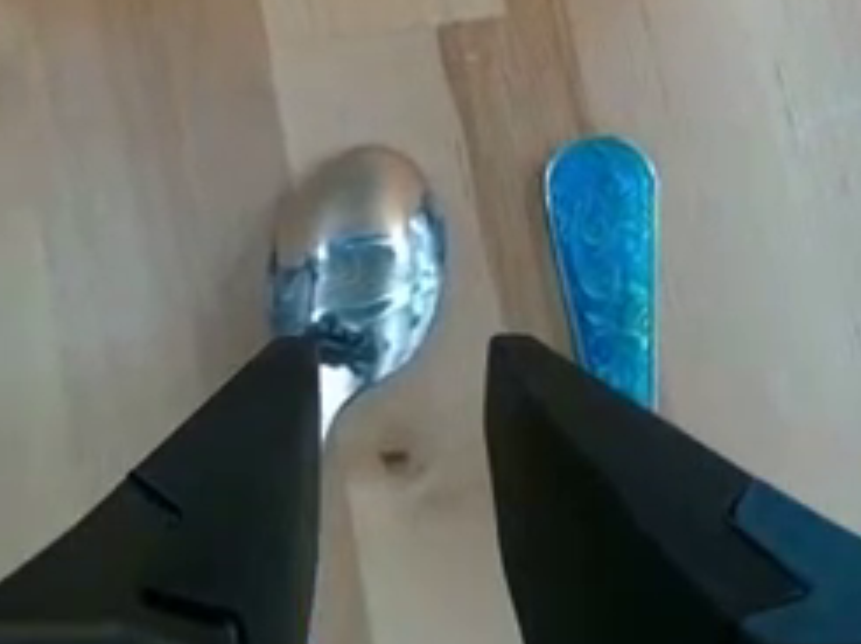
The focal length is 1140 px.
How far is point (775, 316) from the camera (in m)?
0.203
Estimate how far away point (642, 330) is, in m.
0.197
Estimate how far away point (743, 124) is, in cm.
20.7
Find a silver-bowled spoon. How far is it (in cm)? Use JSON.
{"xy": [362, 243], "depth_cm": 19.5}
